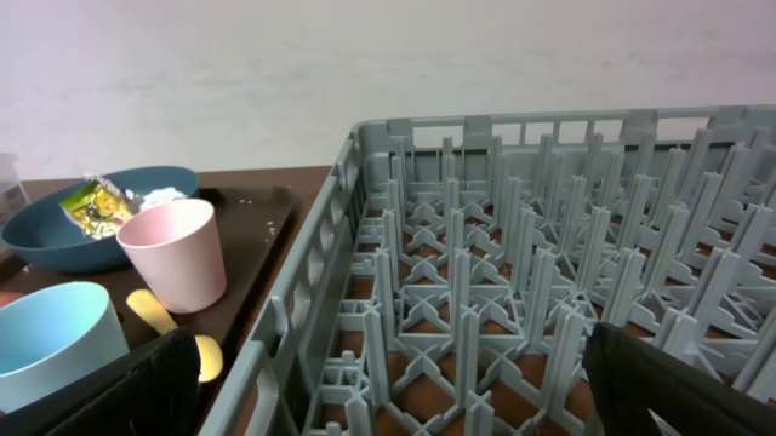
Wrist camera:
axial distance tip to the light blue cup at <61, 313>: 14.2 cm.
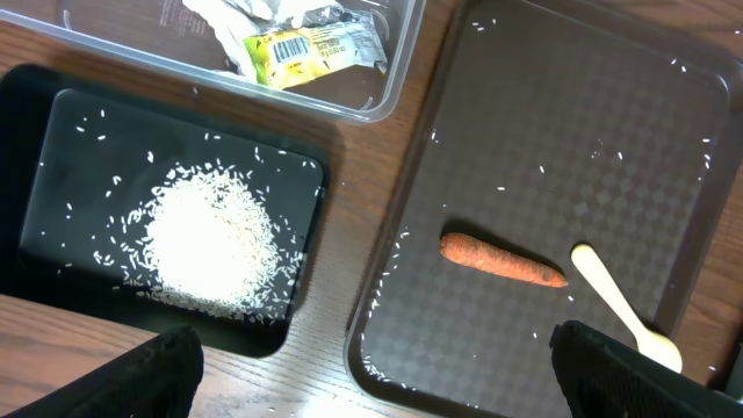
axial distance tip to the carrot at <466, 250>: 21.3 cm.
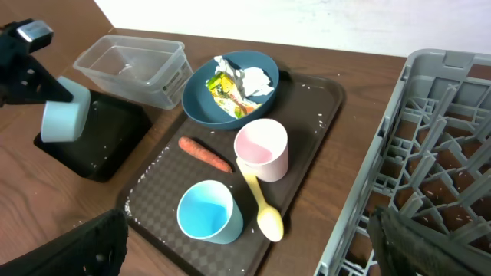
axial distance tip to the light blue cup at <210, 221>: 20.5 cm.
